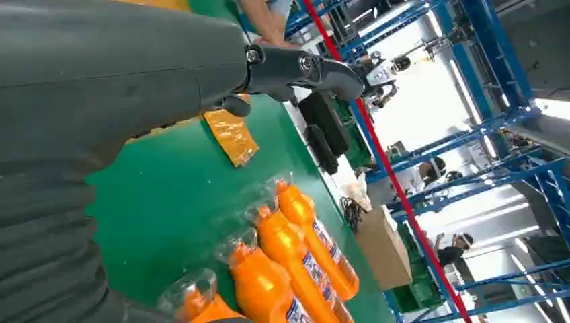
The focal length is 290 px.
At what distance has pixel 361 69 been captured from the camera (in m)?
3.888

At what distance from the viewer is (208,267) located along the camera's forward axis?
1.249 feet
